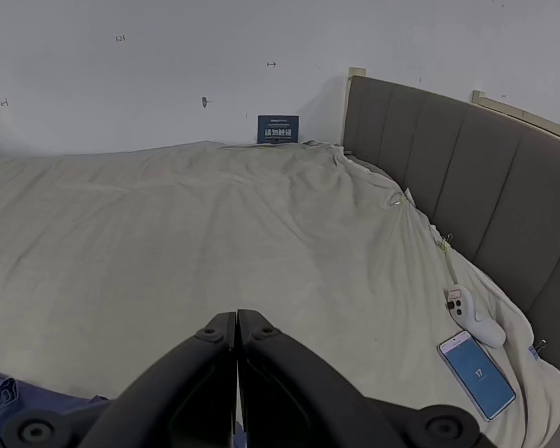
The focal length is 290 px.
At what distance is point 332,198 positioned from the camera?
28.80 inches

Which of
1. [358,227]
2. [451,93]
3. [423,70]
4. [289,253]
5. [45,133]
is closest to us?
[289,253]

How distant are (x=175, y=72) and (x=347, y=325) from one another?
3.471 feet

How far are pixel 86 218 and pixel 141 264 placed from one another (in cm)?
24.1

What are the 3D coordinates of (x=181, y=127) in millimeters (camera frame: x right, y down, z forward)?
(-404, -398, 1090)

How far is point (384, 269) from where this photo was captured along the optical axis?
51.4 cm

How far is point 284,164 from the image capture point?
36.51 inches

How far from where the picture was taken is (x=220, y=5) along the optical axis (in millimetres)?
861

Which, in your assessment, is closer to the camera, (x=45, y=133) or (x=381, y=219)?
(x=381, y=219)

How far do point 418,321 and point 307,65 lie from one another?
1.03 m

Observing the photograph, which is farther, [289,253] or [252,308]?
[289,253]

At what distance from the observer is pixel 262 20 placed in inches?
36.52

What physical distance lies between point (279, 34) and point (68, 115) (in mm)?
964

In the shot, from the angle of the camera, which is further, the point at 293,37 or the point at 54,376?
the point at 293,37

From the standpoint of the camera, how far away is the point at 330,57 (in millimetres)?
1059

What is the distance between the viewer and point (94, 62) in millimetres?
858

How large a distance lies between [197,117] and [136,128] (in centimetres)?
26.8

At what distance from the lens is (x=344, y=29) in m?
1.00

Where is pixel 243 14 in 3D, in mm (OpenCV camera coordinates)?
(-119, -802, 900)

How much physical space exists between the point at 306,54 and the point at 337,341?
1.07m

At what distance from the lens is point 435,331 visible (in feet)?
1.33

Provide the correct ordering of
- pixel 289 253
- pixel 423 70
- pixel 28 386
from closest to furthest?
pixel 28 386
pixel 289 253
pixel 423 70

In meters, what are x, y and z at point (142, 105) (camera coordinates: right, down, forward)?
(-0.553, -0.476, 1.003)
